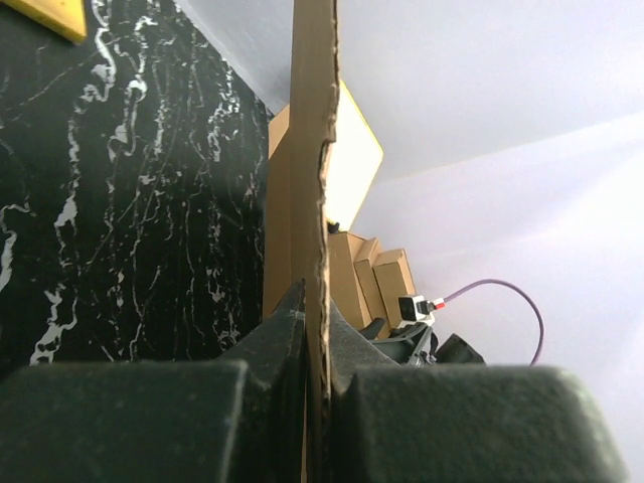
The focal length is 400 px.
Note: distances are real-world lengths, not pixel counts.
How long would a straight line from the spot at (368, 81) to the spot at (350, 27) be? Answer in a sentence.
Measured in 3D, the distance from the spot at (368, 81) to the spot at (350, 27) is 0.13 metres.
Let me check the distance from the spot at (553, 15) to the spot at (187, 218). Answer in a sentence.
Measured point to point, the spot at (553, 15) and the spot at (187, 218) are 0.67 metres apart.
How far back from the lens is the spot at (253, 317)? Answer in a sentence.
By my estimate, the spot at (253, 317) is 0.52 metres from the camera.
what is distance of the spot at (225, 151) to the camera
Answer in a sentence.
The camera depth at the spot at (225, 151) is 0.56 metres.
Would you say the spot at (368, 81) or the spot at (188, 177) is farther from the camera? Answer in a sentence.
Given the spot at (368, 81) and the spot at (188, 177), the farther one from the lens is the spot at (368, 81).
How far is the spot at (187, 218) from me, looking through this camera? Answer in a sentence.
The spot at (187, 218) appears at a camera distance of 0.45 metres.
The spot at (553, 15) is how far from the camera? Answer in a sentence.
From where the picture was taken, the spot at (553, 15) is about 0.65 metres away.
